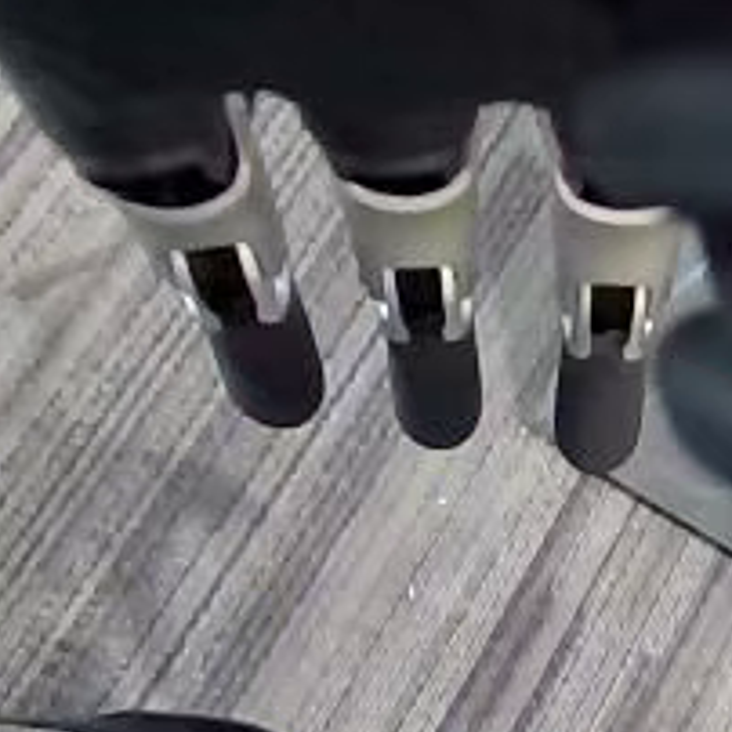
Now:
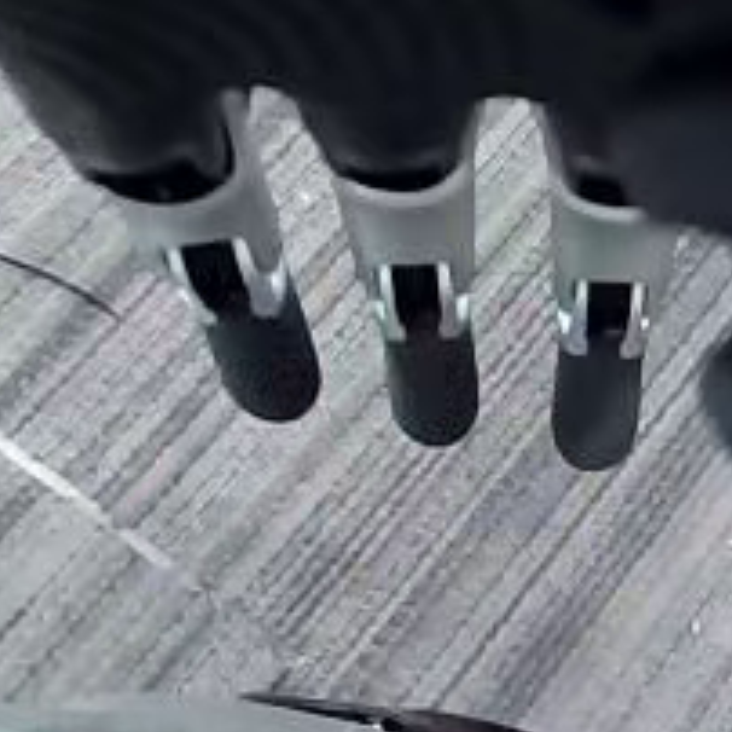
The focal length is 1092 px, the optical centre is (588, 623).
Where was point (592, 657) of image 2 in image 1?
[305, 636]
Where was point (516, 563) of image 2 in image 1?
[210, 546]
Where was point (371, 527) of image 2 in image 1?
[39, 525]
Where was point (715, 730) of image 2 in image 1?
[441, 692]
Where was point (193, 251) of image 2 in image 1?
on the gripper
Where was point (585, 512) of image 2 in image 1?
[281, 486]
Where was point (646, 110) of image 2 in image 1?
on the gripper
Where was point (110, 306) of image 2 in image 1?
out of view
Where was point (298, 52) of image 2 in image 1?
on the gripper
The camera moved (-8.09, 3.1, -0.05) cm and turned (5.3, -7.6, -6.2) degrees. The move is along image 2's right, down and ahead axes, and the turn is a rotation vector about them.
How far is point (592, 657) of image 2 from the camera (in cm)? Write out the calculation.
Same point in image 1: (305, 636)
Lens distortion: small
With the camera's turn undone = (305, 636) rotated by (-5.3, 7.6, 6.2) degrees = (449, 713)
Disparity in x = 449 - 592 = -143 px
Pixels from centre = 449 - 588 = -139 px
Depth = (focal length * move right - pixels from centre * move ahead) / disparity = (1092 * (-8.09) - (-139) * (-0.05)) / (-143) = (-8834.28 - 6.95) / (-143) = -8841.23 / (-143) = 61.8 cm
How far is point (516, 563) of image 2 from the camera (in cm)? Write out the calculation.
Same point in image 1: (210, 546)
Lens distortion: small
With the camera's turn undone = (210, 546) rotated by (-5.3, 7.6, 6.2) degrees = (371, 617)
Disparity in x = 371 - 516 = -145 px
Pixels from centre = 371 - 588 = -217 px
Depth = (focal length * move right - pixels from centre * move ahead) / disparity = (1092 * (-8.09) - (-217) * (-0.05)) / (-145) = (-8834.28 - 10.85) / (-145) = -8845.13 / (-145) = 61.0 cm
